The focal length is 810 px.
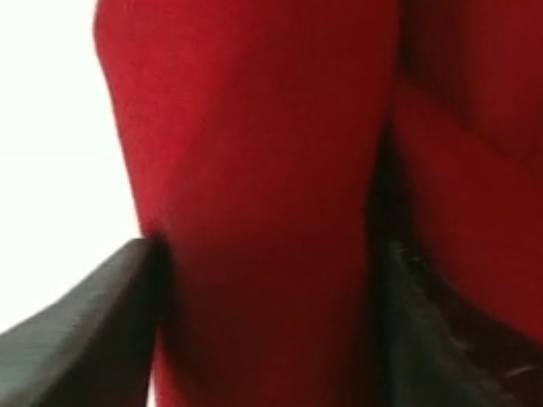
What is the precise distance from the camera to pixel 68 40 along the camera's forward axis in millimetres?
250

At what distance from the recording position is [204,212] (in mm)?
126

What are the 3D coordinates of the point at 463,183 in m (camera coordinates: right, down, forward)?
(0.033, -0.004, 0.136)

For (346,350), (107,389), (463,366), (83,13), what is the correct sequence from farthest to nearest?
(83,13) → (346,350) → (107,389) → (463,366)

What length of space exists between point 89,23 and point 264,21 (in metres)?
0.138

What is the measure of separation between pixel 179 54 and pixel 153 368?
0.189 ft

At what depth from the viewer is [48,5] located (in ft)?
0.838

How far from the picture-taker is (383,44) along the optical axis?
0.420 ft

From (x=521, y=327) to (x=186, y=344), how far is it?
0.181 ft

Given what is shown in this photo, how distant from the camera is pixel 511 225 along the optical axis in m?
0.134

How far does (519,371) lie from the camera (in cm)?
8.6

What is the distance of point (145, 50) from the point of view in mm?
129

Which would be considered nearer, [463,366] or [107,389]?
[463,366]

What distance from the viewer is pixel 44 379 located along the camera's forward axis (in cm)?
8.4

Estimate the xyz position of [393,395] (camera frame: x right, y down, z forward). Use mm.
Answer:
(19, 30, 130)

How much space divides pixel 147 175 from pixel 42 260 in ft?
0.521

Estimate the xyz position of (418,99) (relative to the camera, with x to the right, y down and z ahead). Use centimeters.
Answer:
(2.6, -1.9, 14.2)

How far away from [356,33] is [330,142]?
0.057 ft

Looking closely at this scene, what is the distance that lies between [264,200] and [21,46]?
177 mm

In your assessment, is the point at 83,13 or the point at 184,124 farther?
the point at 83,13

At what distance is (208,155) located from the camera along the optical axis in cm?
12.4

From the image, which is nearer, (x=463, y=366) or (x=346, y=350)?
(x=463, y=366)

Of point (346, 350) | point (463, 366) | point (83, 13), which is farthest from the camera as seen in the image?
point (83, 13)
